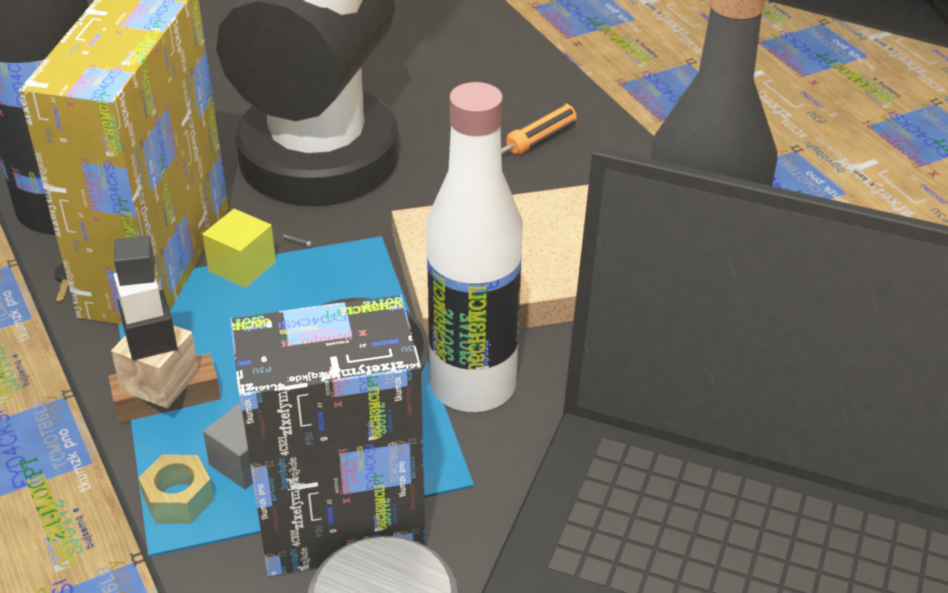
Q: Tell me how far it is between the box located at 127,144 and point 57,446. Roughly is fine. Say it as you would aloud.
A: thirty-eight inches
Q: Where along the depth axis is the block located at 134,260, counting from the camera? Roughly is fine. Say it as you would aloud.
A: thirty-two inches
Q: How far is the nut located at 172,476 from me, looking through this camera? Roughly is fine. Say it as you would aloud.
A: thirty-three inches
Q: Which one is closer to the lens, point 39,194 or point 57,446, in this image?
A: point 39,194
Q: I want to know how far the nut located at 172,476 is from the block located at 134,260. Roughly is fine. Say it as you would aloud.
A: five inches
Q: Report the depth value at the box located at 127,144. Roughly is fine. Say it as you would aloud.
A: thirty-four inches
